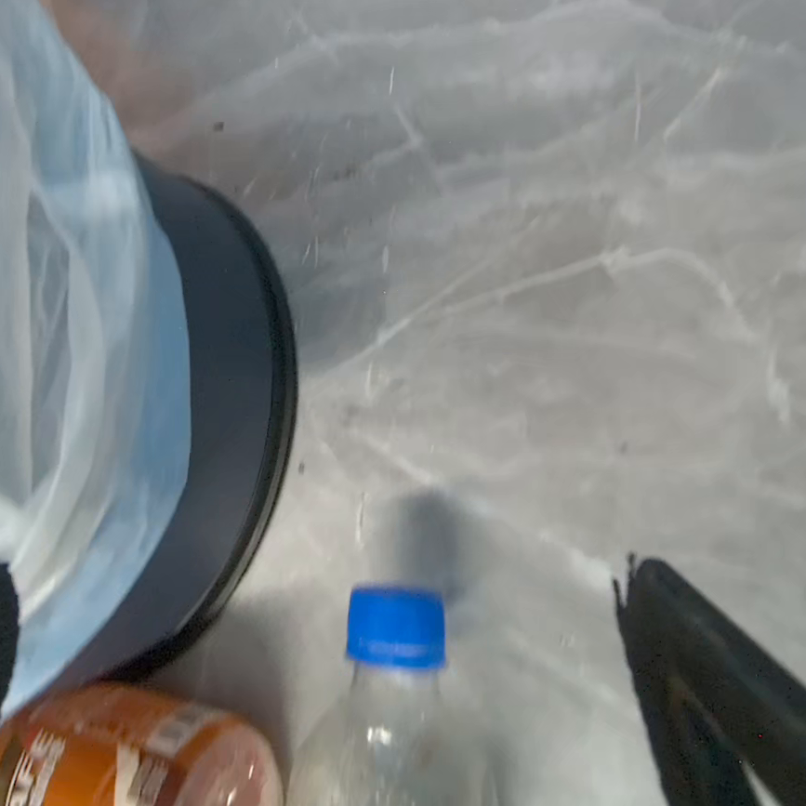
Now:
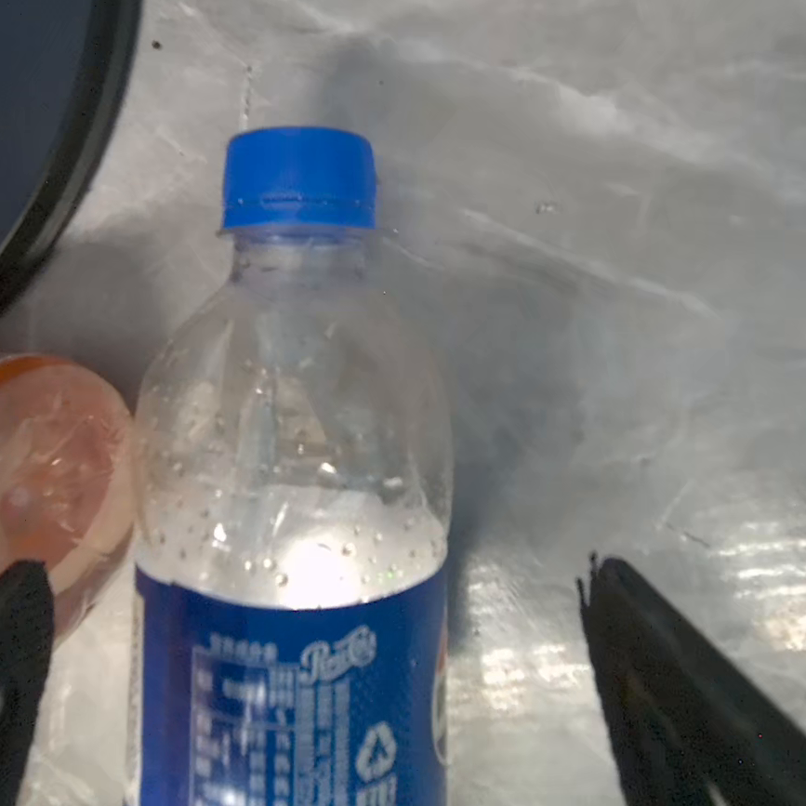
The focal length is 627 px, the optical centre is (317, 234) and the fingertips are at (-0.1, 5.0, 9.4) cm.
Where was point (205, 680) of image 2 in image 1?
out of view
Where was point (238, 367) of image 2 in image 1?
[356, 764]
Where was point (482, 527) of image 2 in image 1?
out of view
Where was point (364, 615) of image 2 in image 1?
out of view
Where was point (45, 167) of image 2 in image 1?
[226, 557]
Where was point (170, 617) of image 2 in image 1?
out of view
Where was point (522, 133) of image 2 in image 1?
[548, 580]
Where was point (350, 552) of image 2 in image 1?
out of view
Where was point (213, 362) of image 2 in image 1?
[342, 757]
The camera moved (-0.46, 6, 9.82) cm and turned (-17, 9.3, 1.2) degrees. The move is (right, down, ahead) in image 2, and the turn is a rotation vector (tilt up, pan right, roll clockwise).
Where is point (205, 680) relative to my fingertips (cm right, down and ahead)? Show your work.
Same point in image 1: out of view, so can't triangulate
Estimated depth ~ 9.3 cm
Right of the camera ~ -1.7 cm
Down from the camera ~ 6.2 cm
Offset = (right, down, depth) - fingertips = (-1.7, 6.2, 9.3) - (-0.1, 5.0, 9.4) = (-1.6, 1.2, -0.1) cm
Between the fingers? maybe
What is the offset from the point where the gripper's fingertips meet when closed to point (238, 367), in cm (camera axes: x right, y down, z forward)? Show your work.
Same point in image 1: (356, 764)
Lens distortion: small, but non-square pixels can throw off triangulation
Estimated depth ~ 11.0 cm
Right of the camera = (x - centre x) * depth / focal length = (238 - 317) * 11.0 / 627 = -1.4 cm
Down from the camera = (y - centre y) * depth / focal length = (367 - 234) * 11.0 / 627 = 2.3 cm
Offset = (right, down, depth) - fingertips = (-1.4, 2.3, 11.0) - (-0.1, 5.0, 9.4) = (-1.3, -2.7, 1.6) cm
Between the fingers? no
